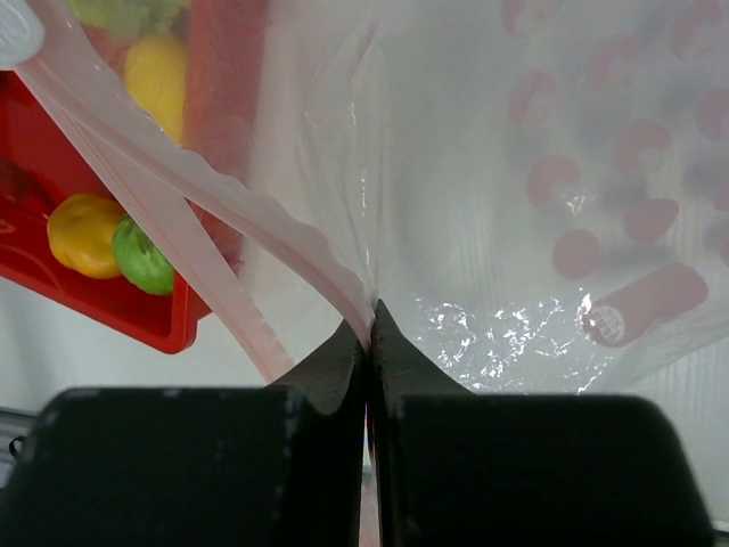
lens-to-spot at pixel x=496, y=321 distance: 0.322 m
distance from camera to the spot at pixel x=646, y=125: 0.268 m
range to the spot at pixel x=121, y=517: 0.028 m
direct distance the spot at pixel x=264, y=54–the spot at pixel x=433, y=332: 0.245 m
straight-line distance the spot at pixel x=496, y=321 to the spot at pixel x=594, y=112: 0.153 m
